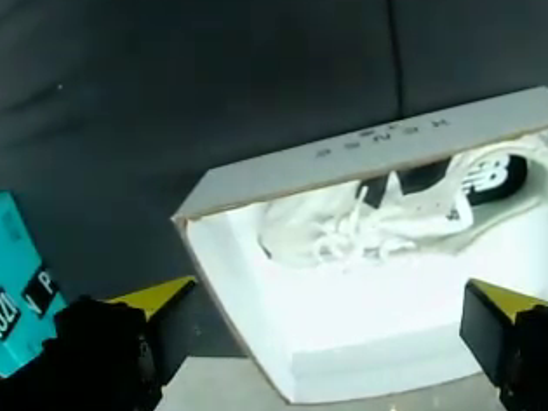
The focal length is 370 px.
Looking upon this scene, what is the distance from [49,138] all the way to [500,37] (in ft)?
1.764

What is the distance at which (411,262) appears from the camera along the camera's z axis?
0.396 metres

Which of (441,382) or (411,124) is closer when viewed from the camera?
(411,124)

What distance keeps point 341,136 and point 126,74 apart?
0.786 ft

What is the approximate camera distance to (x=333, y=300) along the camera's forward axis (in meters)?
0.439

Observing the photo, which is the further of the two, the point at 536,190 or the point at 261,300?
the point at 261,300

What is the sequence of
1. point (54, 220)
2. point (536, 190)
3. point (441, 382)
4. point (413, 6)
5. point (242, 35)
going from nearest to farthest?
point (536, 190), point (413, 6), point (242, 35), point (441, 382), point (54, 220)

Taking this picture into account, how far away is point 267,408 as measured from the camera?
1930 millimetres

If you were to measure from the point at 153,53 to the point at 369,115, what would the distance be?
230mm

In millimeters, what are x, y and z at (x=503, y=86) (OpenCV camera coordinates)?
(226, -114, 298)

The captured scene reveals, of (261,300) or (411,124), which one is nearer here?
(411,124)

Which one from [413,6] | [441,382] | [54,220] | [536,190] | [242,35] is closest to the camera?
[536,190]

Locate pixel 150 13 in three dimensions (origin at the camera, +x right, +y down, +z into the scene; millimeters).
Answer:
(-134, -188, 323)

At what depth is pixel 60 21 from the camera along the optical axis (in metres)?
0.340

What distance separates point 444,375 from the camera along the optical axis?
1.235ft

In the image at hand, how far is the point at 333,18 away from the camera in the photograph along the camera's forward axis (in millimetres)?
300

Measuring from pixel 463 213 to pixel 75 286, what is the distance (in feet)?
1.842

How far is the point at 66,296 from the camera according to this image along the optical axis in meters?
0.549

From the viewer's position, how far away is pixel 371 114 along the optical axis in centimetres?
33.6

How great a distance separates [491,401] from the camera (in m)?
1.735

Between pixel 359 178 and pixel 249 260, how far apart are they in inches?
8.01

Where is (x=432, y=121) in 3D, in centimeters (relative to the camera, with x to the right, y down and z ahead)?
(14.3, -7.5, 30.4)

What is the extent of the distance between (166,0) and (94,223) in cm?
29.9
